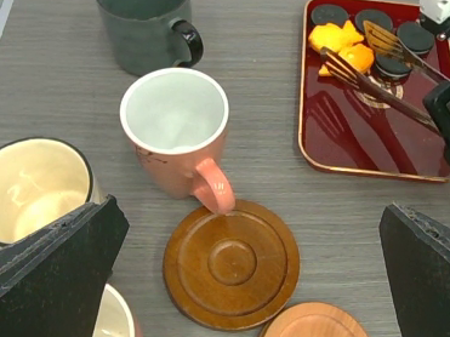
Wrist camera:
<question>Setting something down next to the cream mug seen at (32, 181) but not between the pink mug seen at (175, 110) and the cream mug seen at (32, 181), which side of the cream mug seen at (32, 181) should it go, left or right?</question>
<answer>left</answer>
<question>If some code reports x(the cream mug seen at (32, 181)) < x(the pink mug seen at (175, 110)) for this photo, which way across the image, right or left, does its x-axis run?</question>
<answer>right</answer>
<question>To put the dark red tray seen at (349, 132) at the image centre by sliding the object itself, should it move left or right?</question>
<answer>left</answer>
